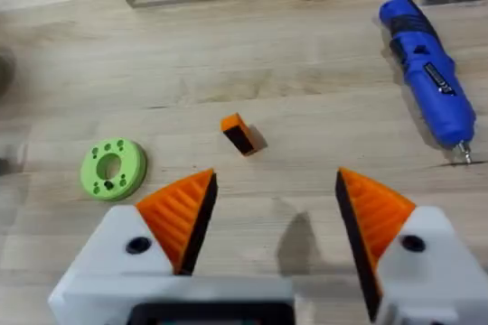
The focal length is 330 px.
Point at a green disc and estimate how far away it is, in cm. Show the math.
Location: (109, 189)
Edges: (81, 169), (145, 169)
Apparent span = 145 − 81 = 64 px
True span ≈ 9.0 cm
Depth = focal length × true span ÷ apparent span = 330 × 9.0 ÷ 64 = 46.4 cm
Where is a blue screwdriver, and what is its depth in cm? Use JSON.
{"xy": [428, 67], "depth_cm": 37.3}
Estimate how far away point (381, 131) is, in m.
0.403
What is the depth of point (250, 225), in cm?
40.0
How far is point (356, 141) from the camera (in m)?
0.406
